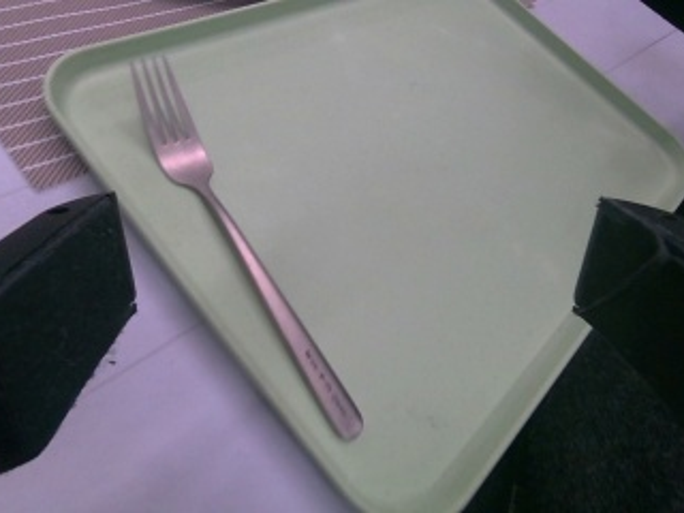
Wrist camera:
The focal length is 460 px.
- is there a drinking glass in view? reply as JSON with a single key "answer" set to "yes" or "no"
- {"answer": "no"}
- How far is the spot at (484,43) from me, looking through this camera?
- 36.6 cm
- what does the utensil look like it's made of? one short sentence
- It looks like it's made of metal.
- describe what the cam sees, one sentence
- A metal fork lies near the left side of a pale green tray on a light surface, with a striped woven mat at the upper left and two dark gripper fingers at the left and right edges.
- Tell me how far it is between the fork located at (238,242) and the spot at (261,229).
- 1.6 cm
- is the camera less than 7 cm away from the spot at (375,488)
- no
